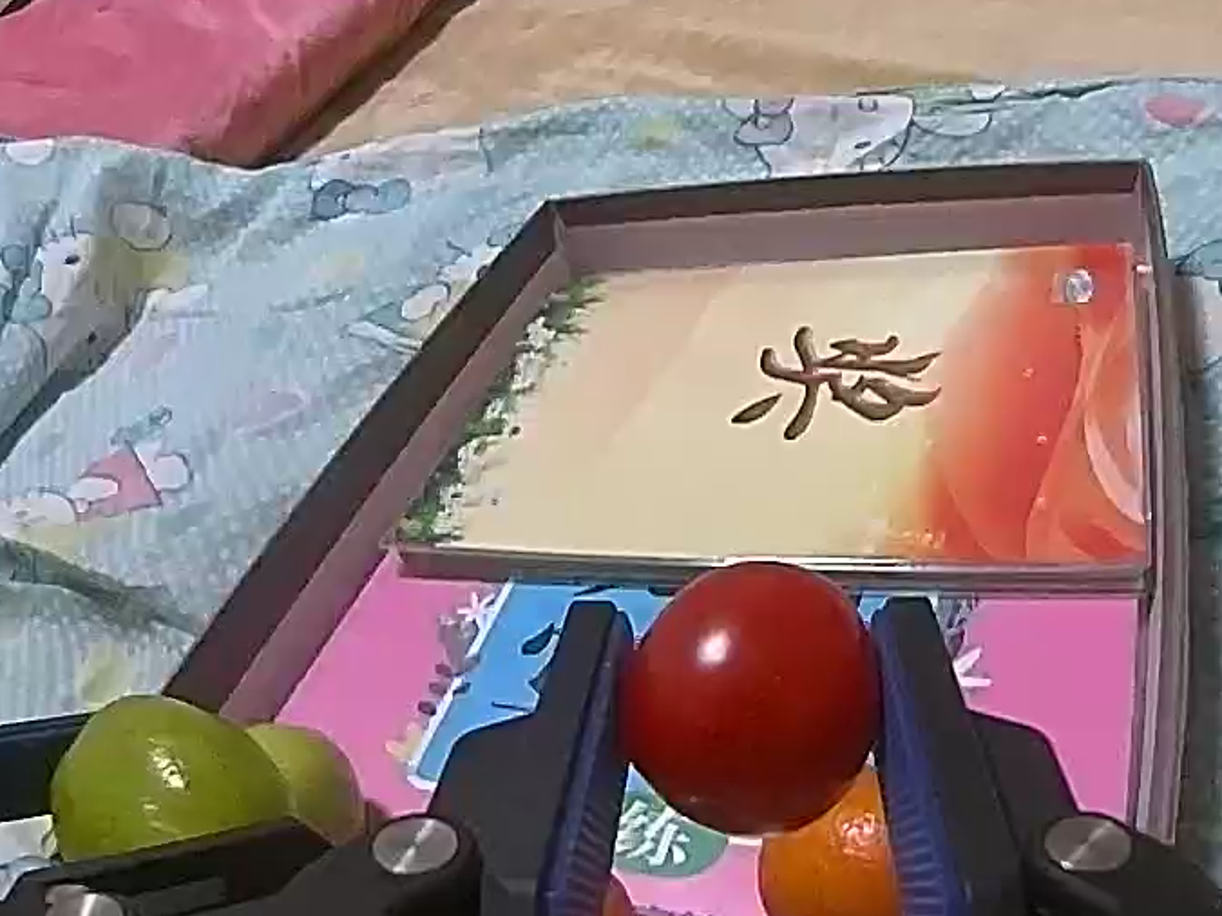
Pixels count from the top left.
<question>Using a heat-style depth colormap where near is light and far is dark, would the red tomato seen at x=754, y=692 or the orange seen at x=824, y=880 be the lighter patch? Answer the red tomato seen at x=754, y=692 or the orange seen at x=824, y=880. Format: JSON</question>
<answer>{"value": "the red tomato"}</answer>
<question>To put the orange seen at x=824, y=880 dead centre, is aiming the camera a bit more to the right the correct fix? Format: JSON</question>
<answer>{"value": "yes"}</answer>
